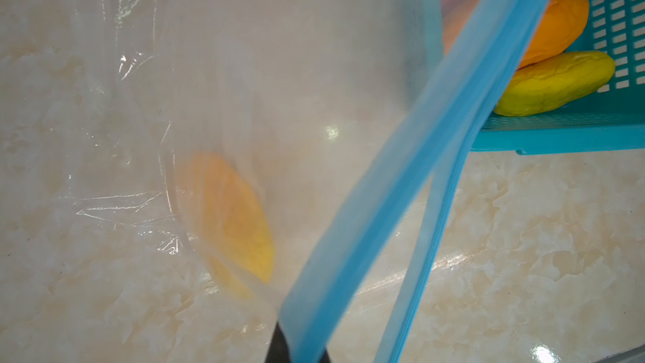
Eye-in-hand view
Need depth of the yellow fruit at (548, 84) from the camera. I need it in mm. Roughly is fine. approximately 232 millimetres
